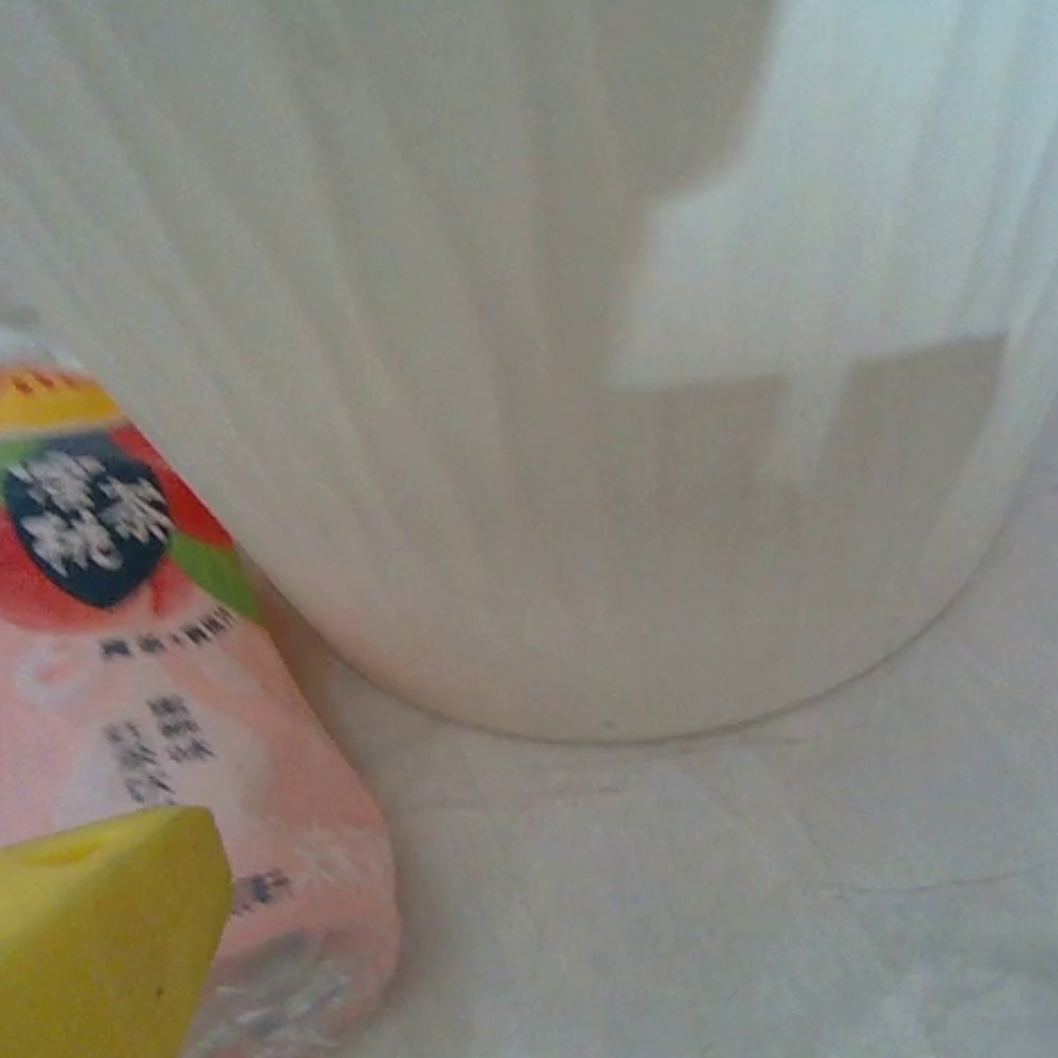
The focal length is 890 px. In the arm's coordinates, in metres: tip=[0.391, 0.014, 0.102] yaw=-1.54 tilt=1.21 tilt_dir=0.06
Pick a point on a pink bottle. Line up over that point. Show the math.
Pink bottle: pixel (116, 680)
Where the gripper would land: (703, 1050)
Gap right in the image ≈ -0.099 m
Gap up in the image ≈ 0.046 m
Image right, in the arm's axes = (cos(yaw), sin(yaw)) = (cos(-1.54), sin(-1.54)) = (0.031, -1.000)
Image up, in the arm's axes = (-sin(yaw), cos(yaw)) = (1.000, 0.031)
Move = gap right × image right + gap up × image up = -0.099 × (0.031, -1.000) + 0.046 × (1.000, 0.031) = (0.043, 0.100) m
New position = tip + move = (0.391, 0.014) + (0.043, 0.100) = (0.434, 0.114) m
Length of the move = √(0.043² + 0.100²) = 0.109 m
Lined up already (within 0.02 m)? 0.109 ≥ 0.02, so no
